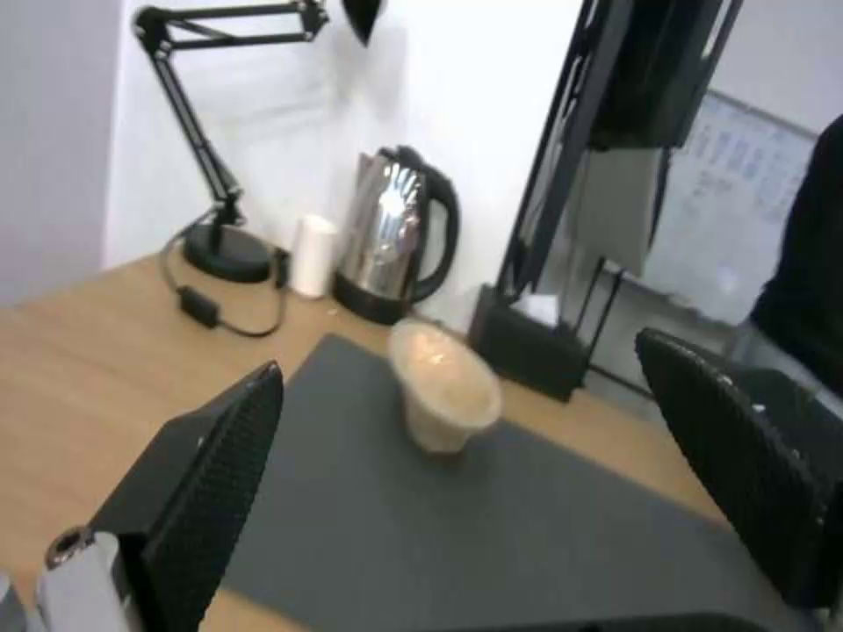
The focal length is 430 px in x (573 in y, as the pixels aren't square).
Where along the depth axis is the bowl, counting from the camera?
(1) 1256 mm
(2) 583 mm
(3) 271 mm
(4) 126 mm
2

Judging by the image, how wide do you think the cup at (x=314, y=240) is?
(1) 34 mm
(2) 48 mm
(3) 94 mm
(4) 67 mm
4

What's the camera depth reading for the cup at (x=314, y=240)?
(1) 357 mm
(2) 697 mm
2

